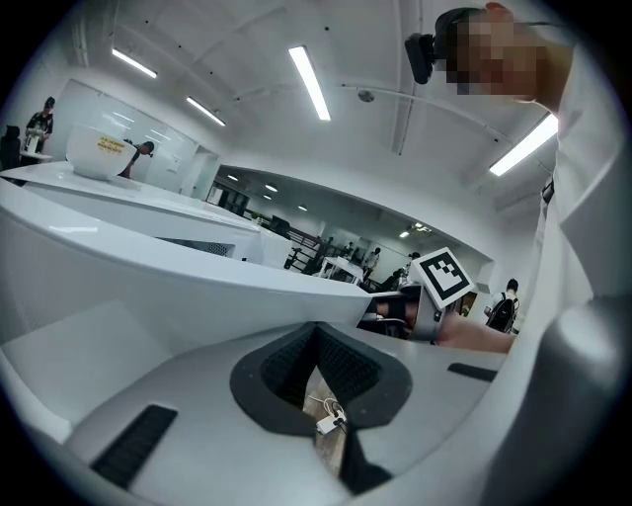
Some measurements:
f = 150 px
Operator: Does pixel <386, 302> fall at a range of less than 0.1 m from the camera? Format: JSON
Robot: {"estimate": false}
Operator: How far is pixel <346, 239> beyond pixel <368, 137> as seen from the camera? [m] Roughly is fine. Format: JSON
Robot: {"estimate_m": 2.2}
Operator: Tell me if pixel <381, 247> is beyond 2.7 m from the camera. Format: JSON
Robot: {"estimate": true}
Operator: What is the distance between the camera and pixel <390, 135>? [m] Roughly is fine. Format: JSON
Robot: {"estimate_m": 2.3}
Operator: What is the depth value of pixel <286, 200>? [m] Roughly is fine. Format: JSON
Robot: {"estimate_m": 5.0}
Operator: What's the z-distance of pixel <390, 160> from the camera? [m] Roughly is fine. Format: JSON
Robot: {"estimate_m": 2.6}
